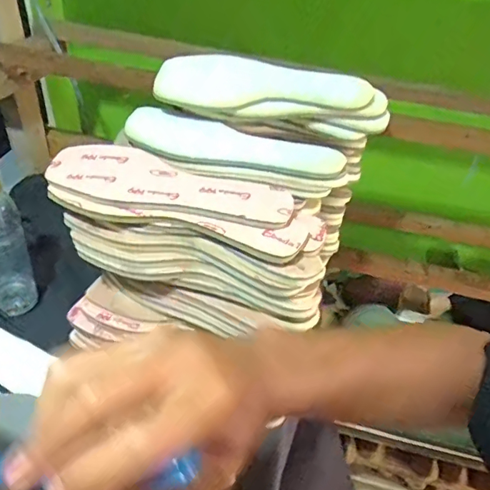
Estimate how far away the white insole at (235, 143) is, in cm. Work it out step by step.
Endpoints: (124, 124), (340, 174)
True size ~ 25.9 cm
Size in pixels = sqrt((340 - 124)**2 + (174 - 124)**2) = 222 px
Focal length ~ 500 px
Depth = focal length * true size / size in pixels = 500 * 25.9 / 222 = 58.3 cm
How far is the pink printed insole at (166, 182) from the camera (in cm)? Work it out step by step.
Endpoints: (50, 161), (293, 209)
True size ~ 23.4 cm
Size in pixels = sqrt((293 - 50)**2 + (209 - 161)**2) = 248 px
Depth = focal length * true size / size in pixels = 500 * 23.4 / 248 = 47.2 cm
